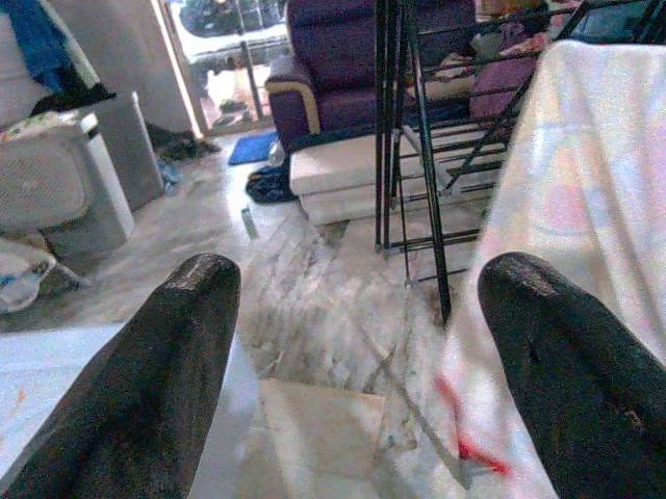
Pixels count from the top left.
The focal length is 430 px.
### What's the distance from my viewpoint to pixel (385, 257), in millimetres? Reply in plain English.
The camera depth at pixel (385, 257) is 1280 mm.

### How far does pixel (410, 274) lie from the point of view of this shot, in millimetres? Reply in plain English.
Along the camera's viewing axis, pixel (410, 274) is 1172 mm out.

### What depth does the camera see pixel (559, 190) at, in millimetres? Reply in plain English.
The camera depth at pixel (559, 190) is 260 mm.

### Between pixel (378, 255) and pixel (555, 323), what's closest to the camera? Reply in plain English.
Pixel (378, 255) and pixel (555, 323) differ in depth, and the closer of them is pixel (555, 323).

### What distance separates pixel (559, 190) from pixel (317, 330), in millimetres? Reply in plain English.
The segment joining pixel (559, 190) and pixel (317, 330) has a length of 869 mm.

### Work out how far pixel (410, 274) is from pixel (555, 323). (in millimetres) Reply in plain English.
The distance from pixel (410, 274) to pixel (555, 323) is 1116 mm.

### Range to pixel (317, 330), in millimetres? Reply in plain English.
The z-distance from the camera to pixel (317, 330) is 1073 mm.

